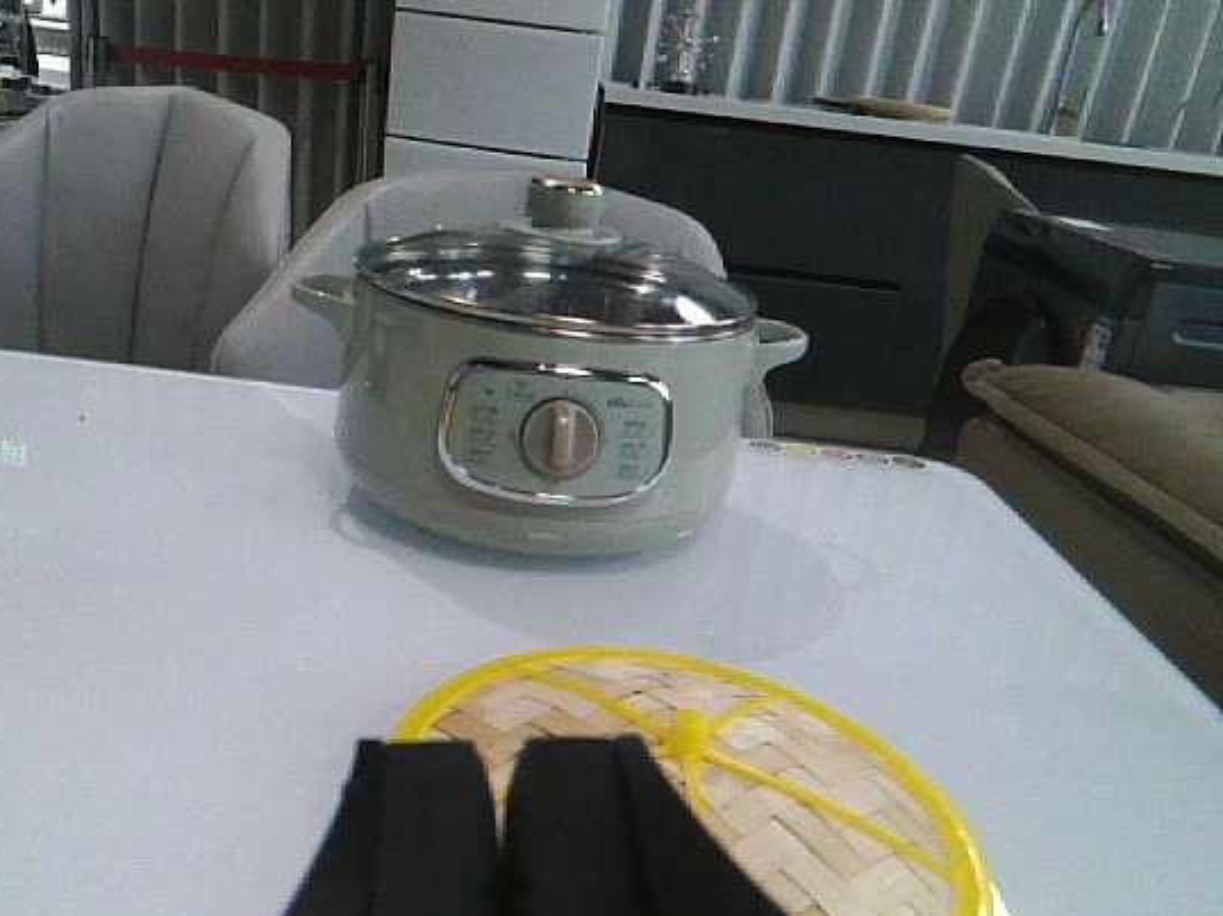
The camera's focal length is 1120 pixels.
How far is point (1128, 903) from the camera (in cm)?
41.8
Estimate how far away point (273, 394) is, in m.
0.867
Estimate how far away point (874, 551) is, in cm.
70.8
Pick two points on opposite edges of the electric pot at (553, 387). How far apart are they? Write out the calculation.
Real size ≈ 18.5 cm
Edges: (527, 550), (558, 231)
Size in the image = √((558 - 527)² + (550 - 231)²) = 321 px
